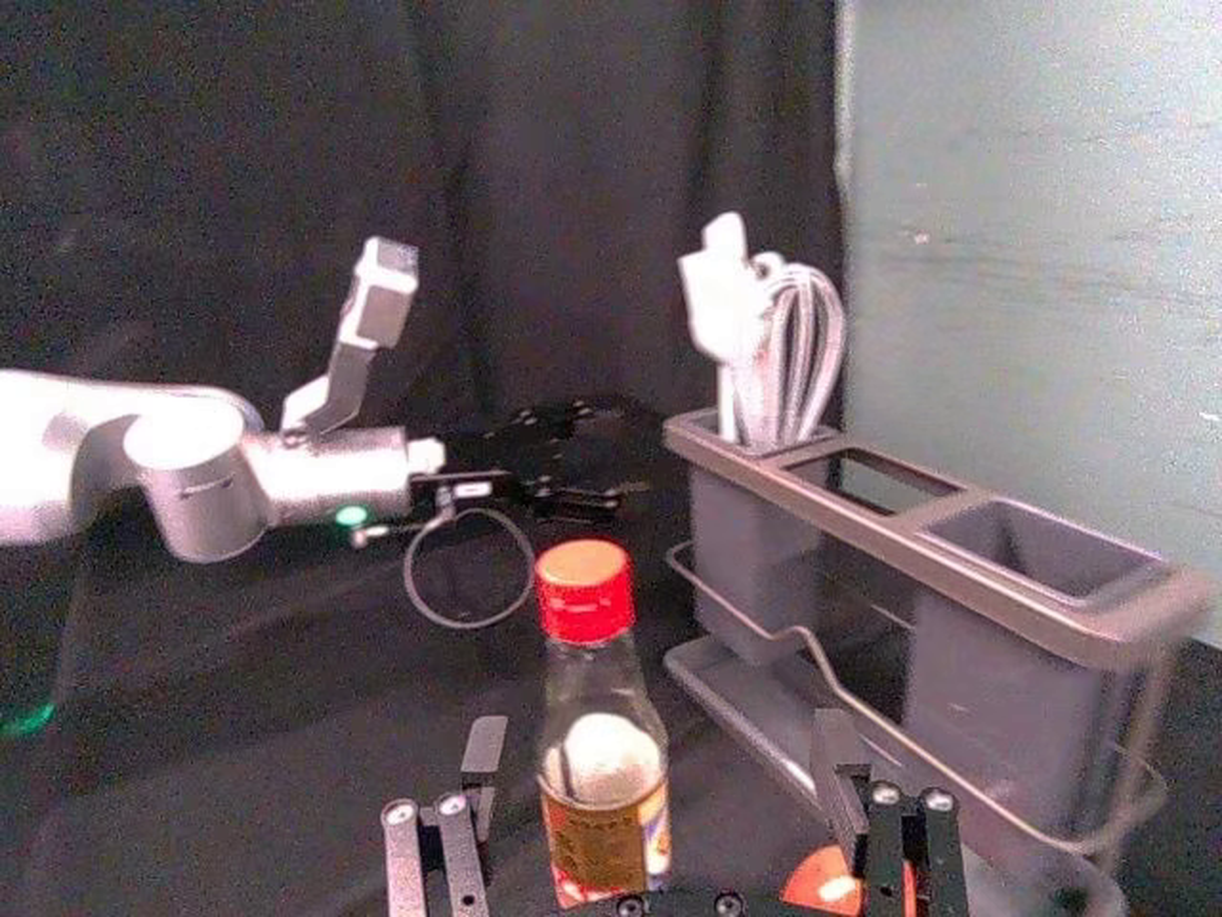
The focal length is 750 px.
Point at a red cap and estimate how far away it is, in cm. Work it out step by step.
Position in the image: (583, 581)
Edges: (580, 542), (588, 643)
Apparent size = sqrt((588 - 580)**2 + (643 - 542)**2) = 101 px
Physical size ~ 3.3 cm
Depth = focal length * physical size / apparent size = 750 * 3.3 / 101 = 24.5 cm
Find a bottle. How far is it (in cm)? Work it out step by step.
Position in the image: (604, 736)
Edges: (544, 725), (659, 720)
Apparent size = sqrt((659 - 544)**2 + (725 - 720)**2) = 115 px
Physical size ~ 3.9 cm
Depth = focal length * physical size / apparent size = 750 * 3.9 / 115 = 25.4 cm
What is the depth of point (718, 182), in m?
0.93
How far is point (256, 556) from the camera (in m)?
0.62
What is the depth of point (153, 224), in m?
0.72
